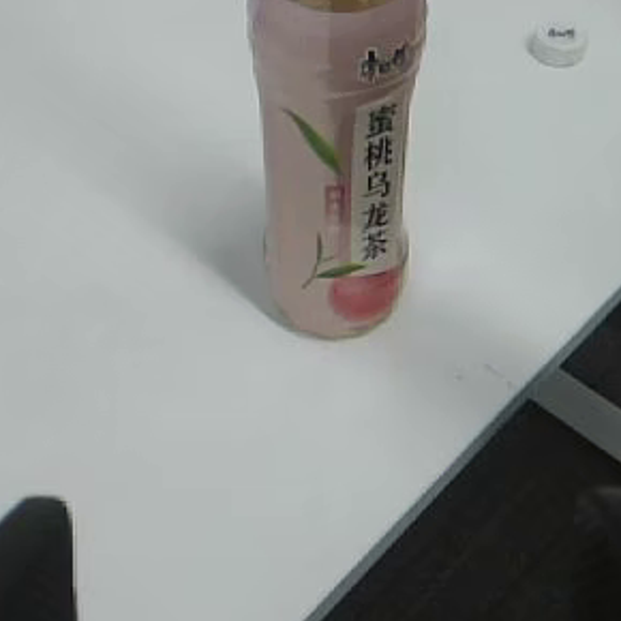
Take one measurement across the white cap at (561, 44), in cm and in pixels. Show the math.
True size ≈ 2.6 cm
Edges: (536, 32), (584, 55)
Size in pixels = √((584 − 536)² + (55 − 32)²) = 53 px
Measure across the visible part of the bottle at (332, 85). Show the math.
True size ≈ 4.7 cm
Edges: (260, 85), (412, 85)
Size in pixels = 412 − 260 = 152 px
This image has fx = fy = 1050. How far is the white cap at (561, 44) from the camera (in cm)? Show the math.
Distance from the camera = focal length × true size ÷ size in pixels = 1050 × 2.6 ÷ 53 = 51.5 cm
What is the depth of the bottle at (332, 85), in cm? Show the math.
Distance from the camera = focal length × true size ÷ size in pixels = 1050 × 4.7 ÷ 152 = 32.5 cm
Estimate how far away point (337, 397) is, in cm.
39.7
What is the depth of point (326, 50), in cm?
30.7
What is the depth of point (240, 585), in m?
0.345
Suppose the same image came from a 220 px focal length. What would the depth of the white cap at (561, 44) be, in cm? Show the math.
Distance from the camera = focal length × true size ÷ size in pixels = 220 × 2.6 ÷ 53 = 10.8 cm
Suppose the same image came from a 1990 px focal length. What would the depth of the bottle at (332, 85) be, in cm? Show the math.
Distance from the camera = focal length × true size ÷ size in pixels = 1990 × 4.7 ÷ 152 = 61.5 cm
